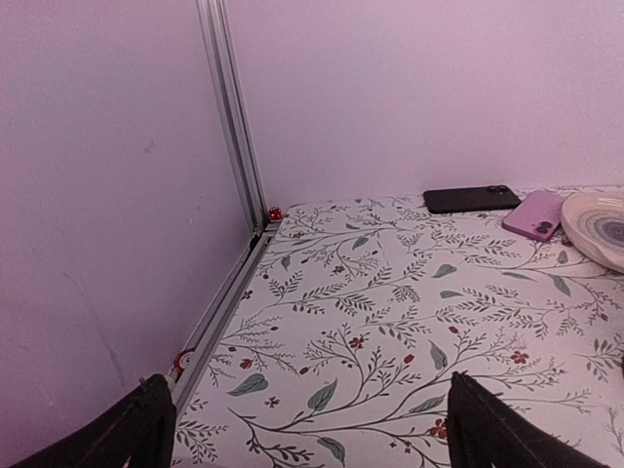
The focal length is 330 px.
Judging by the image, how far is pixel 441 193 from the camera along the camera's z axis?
488mm

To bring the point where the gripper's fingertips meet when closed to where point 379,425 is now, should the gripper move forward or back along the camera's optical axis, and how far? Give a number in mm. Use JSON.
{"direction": "forward", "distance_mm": 103}

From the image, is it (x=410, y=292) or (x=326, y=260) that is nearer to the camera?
(x=410, y=292)

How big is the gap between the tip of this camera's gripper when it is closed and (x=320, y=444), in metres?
0.135

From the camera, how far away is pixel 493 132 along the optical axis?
446 millimetres

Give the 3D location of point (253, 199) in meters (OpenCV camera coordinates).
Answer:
(-0.094, -0.050, 0.550)

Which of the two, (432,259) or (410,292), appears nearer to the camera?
(410,292)

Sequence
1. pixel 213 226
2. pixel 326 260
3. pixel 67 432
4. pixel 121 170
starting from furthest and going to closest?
pixel 213 226 > pixel 326 260 > pixel 121 170 > pixel 67 432

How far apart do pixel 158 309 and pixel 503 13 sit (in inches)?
23.68

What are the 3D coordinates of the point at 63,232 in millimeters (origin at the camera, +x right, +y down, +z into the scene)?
(-193, 3, 214)

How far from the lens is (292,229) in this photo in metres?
0.480

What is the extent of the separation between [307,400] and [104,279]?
0.201 metres

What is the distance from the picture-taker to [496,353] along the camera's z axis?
0.739 feet

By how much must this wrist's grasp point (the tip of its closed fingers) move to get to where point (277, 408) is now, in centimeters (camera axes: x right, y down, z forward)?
(-2.4, 8.2, 13.1)

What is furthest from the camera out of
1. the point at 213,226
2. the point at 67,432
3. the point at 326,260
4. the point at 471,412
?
the point at 213,226

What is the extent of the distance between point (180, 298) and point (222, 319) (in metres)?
0.068

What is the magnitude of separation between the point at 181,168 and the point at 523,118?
50.1 centimetres

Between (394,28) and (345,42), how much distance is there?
2.92 inches

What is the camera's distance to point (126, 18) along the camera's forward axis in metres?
0.266

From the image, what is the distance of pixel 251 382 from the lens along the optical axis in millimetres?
249

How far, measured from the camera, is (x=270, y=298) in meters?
0.346

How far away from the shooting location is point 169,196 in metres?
0.357

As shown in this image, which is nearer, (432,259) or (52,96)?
(52,96)

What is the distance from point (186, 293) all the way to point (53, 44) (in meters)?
0.305

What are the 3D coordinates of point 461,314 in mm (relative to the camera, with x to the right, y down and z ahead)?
(139, 77, 274)

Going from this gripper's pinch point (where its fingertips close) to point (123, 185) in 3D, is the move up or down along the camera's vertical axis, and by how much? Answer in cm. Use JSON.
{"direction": "up", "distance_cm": 9.4}

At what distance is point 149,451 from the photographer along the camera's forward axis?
2.99 inches
